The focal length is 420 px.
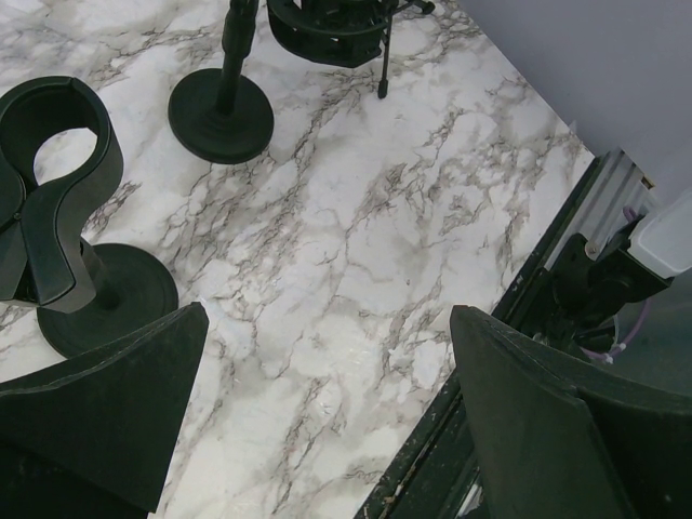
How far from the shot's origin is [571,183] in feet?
2.113

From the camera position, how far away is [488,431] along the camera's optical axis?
112 mm

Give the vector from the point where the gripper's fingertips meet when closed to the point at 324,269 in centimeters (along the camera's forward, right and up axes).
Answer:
(31.1, -2.0, 1.3)

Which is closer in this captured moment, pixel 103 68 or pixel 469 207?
pixel 103 68

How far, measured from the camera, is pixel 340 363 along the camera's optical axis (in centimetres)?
44.0

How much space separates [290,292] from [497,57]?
0.507 meters

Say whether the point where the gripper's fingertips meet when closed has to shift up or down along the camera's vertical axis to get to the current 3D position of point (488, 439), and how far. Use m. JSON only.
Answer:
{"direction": "down", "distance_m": 0.028}

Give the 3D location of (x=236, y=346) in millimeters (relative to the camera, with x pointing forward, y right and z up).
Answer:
(407, -108, -79)

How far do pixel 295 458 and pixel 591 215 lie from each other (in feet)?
1.803

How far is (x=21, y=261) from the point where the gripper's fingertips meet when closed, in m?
0.124

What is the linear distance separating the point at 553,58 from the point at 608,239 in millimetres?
295

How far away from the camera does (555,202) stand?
0.619m

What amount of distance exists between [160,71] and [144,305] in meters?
0.255

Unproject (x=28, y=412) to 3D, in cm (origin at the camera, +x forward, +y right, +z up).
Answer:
(6.5, -5.0, -2.3)

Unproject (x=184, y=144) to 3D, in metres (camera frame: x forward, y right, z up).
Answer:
(0.432, -0.169, 0.123)

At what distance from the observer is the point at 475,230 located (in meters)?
0.551

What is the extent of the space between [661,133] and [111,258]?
766mm

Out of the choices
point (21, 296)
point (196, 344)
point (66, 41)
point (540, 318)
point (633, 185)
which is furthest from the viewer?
point (633, 185)

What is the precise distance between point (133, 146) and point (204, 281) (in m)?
0.154

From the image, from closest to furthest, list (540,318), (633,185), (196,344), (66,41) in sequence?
(196,344)
(66,41)
(540,318)
(633,185)

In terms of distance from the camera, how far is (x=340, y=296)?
18.06 inches

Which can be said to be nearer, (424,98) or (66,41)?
(66,41)

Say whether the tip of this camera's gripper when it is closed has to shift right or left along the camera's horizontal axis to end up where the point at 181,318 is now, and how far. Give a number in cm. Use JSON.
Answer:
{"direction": "left", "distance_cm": 4.5}

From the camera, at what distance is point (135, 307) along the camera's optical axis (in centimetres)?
36.9

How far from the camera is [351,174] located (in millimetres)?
504

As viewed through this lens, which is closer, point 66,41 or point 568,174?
point 66,41

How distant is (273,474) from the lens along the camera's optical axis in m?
0.390
